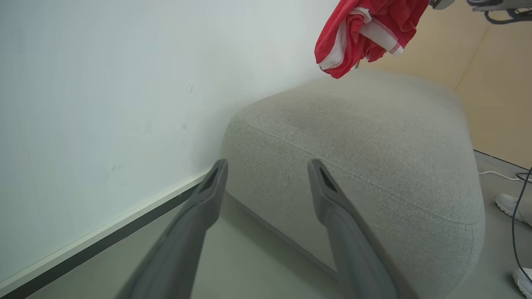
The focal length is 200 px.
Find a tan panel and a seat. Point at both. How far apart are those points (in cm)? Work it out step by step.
Tan panel: at (478, 83), depth ≈ 108.6 cm
Seat: at (374, 145), depth ≈ 38.0 cm
Offset in the image plane ≈ 109.5 cm
Depth offset = 108.6 - 38.0 = 70.6 cm
Total distance = √(offset in the image plane² + depth offset²) = √(109.5² + 70.6²) = 130.3 cm
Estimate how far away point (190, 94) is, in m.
0.50
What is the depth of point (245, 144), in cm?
44.6
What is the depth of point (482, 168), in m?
1.03
